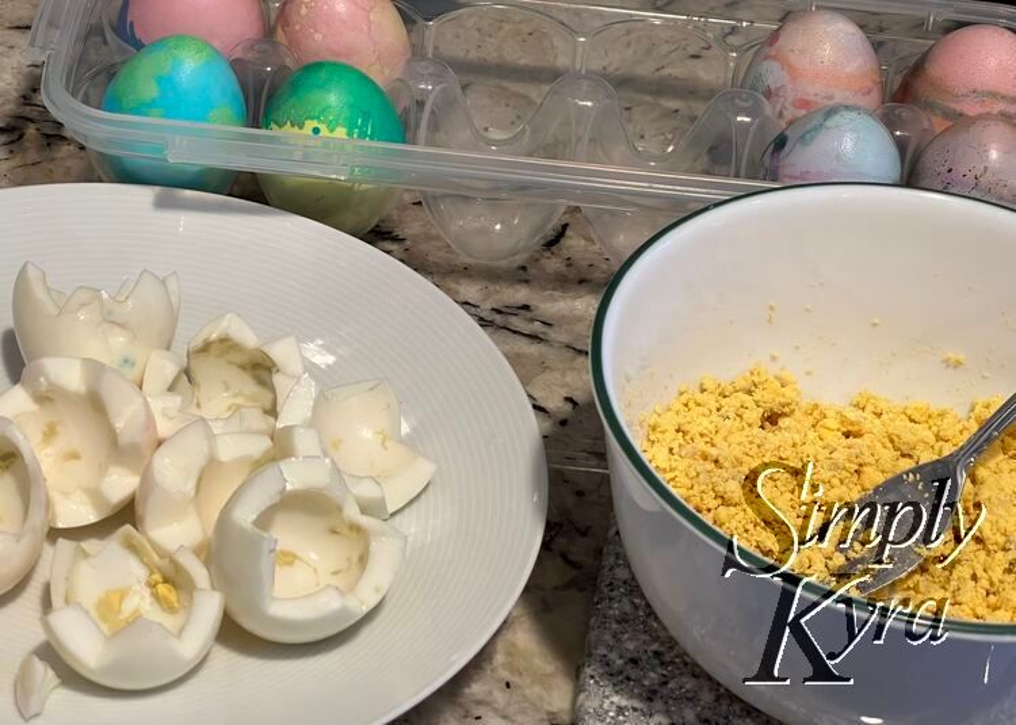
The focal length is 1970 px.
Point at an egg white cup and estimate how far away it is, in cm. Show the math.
Pixel: (301, 553)
Edges: (218, 522), (389, 587)
Size in pixels = √((389 − 218)² + (587 − 522)²) = 183 px
Actual size ≈ 4.7 cm
Depth = focal length × actual size ÷ size in pixels = 1970 × 4.7 ÷ 183 = 50.6 cm
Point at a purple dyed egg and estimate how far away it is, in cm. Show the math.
Pixel: (833, 149)
Edges: (766, 153), (896, 147)
Size in pixels = √((896 − 766)² + (153 − 147)²) = 130 px
Actual size ≈ 4.0 cm
Depth = focal length × actual size ÷ size in pixels = 1970 × 4.0 ÷ 130 = 60.6 cm
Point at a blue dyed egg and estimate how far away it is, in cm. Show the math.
Pixel: (175, 99)
Edges: (159, 184), (190, 35)
Size in pixels = √((190 − 159)² + (184 − 35)²) = 152 px
Actual size ≈ 4.7 cm
Depth = focal length × actual size ÷ size in pixels = 1970 × 4.7 ÷ 152 = 60.9 cm
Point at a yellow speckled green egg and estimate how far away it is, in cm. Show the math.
Pixel: (332, 118)
Edges: (329, 61), (336, 228)
Size in pixels = √((336 − 329)² + (228 − 61)²) = 167 px
Actual size ≈ 5.2 cm
Depth = focal length × actual size ÷ size in pixels = 1970 × 5.2 ÷ 167 = 61.3 cm
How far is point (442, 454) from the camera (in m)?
0.556
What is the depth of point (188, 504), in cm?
51.2
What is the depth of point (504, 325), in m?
0.627
